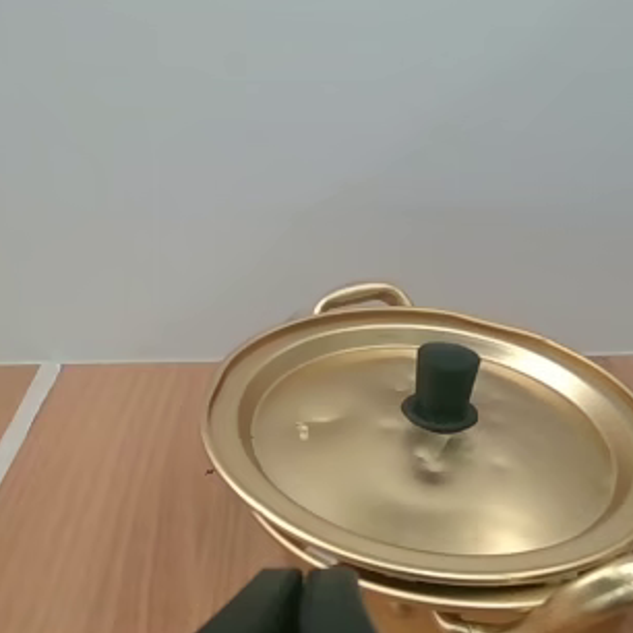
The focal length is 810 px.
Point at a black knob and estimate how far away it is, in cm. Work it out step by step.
Position in the image: (441, 406)
Edges: (438, 433), (442, 342)
Apparent size = sqrt((442 - 438)^2 + (433 - 342)^2) = 91 px
True size ≈ 3.2 cm
Depth = focal length * true size / apparent size = 810 * 3.2 / 91 = 28.5 cm
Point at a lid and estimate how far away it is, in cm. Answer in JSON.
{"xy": [476, 458], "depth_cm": 27.3}
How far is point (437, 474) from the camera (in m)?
0.27
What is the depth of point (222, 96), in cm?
41.3
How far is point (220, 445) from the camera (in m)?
0.27
